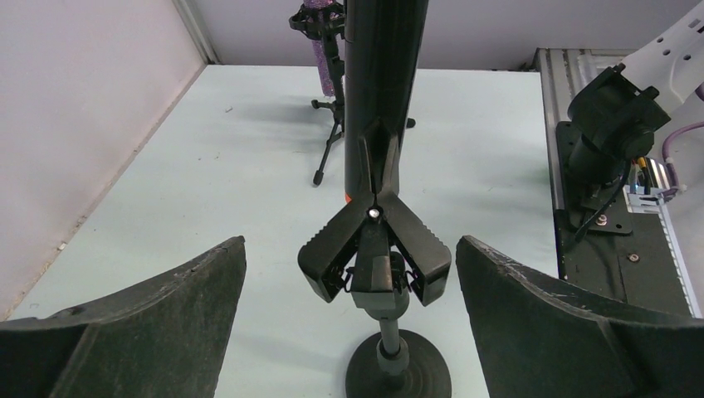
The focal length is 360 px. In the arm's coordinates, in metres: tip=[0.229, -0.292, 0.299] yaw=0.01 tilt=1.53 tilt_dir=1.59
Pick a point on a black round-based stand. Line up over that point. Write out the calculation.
Black round-based stand: pixel (421, 381)
Going straight down, the gripper lands at: (350, 245)
Gap right in the image ≈ 0.028 m
Gap up in the image ≈ 0.001 m
Image right, in the arm's axes = (cos(yaw), sin(yaw)) = (cos(0.01), sin(0.01)) = (1.000, 0.010)
Image up, in the arm's axes = (-sin(yaw), cos(yaw)) = (-0.010, 1.000)
Move = gap right × image right + gap up × image up = 0.028 × (1.000, 0.010) + 0.001 × (-0.010, 1.000) = (0.028, 0.001) m
Goal = tip + move = (0.229, -0.292) + (0.028, 0.001) = (0.257, -0.291) m
Length of the move = √(0.028² + 0.001²) = 0.028 m
Already lined up (within 0.02 m)? 0.028 ≥ 0.02, so no
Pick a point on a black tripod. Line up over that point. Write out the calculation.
Black tripod: pixel (319, 22)
Going straight down, the gripper lands at: (350, 245)
Gap right in the image ≈ -0.062 m
Gap up in the image ≈ 0.418 m
Image right, in the arm's axes = (cos(yaw), sin(yaw)) = (cos(0.01), sin(0.01)) = (1.000, 0.010)
Image up, in the arm's axes = (-sin(yaw), cos(yaw)) = (-0.010, 1.000)
Move = gap right × image right + gap up × image up = -0.062 × (1.000, 0.010) + 0.418 × (-0.010, 1.000) = (-0.066, 0.417) m
Goal = tip + move = (0.229, -0.292) + (-0.066, 0.417) = (0.163, 0.125) m
Length of the move = √((-0.066)² + 0.417²) = 0.422 m
Already lined up (within 0.02 m)? 0.422 ≥ 0.02, so no
